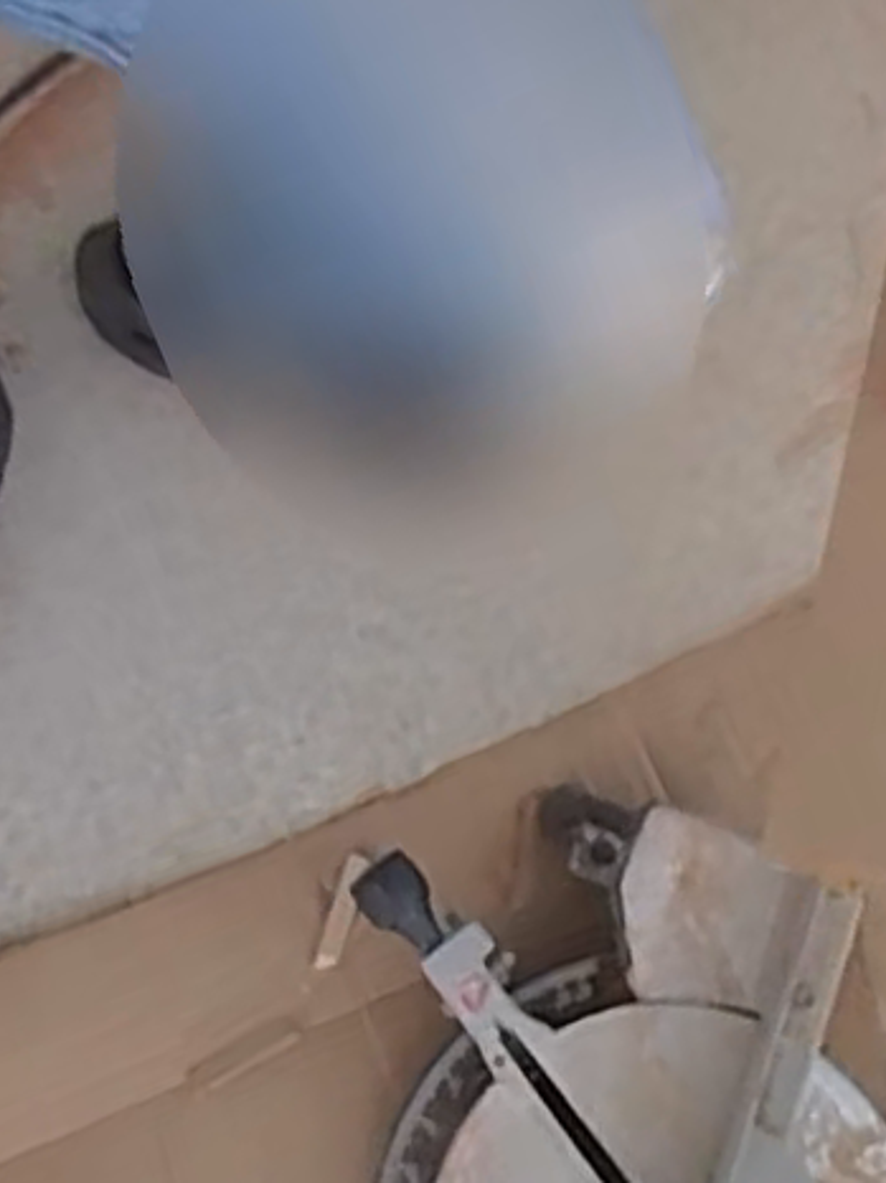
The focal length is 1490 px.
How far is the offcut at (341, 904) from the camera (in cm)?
89.5
